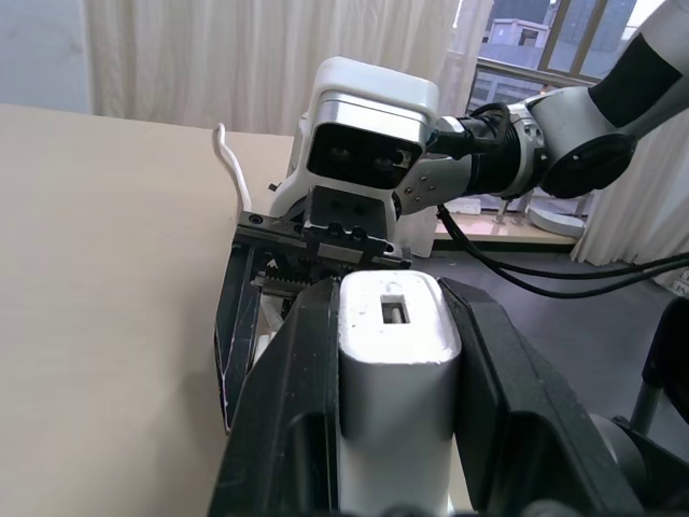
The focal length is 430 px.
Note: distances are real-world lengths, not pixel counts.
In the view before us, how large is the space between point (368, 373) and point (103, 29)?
58.53 inches

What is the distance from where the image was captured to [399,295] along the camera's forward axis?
0.298 ft

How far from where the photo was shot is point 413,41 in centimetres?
142.6

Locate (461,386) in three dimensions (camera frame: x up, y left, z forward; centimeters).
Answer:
(-2.3, -2.1, 7.6)

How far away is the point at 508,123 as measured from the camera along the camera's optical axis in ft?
0.904

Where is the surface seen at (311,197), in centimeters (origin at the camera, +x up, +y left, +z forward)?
(2.6, 1.4, 17.5)

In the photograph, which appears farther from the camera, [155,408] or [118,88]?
[118,88]

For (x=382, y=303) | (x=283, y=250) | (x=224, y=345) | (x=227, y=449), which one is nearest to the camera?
(x=227, y=449)

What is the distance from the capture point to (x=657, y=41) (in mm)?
241

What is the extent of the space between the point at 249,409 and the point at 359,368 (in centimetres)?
2.1

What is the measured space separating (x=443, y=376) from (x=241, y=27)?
1.396m

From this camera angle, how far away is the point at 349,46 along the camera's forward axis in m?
1.320

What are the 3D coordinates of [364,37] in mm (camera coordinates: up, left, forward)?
(706, -59, 1323)

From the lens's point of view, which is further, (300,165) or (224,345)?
(300,165)

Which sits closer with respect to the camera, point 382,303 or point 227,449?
point 227,449

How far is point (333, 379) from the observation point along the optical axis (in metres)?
0.062

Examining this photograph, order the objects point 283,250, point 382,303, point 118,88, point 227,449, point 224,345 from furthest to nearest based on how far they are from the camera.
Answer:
point 118,88, point 283,250, point 224,345, point 382,303, point 227,449

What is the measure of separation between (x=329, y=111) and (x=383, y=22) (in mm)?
1382

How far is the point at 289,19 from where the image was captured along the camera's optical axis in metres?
1.233

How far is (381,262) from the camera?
0.602 ft

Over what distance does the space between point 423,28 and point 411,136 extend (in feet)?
4.963

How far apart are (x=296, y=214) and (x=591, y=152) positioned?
0.660ft

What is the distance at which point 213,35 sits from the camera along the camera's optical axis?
123.0 cm
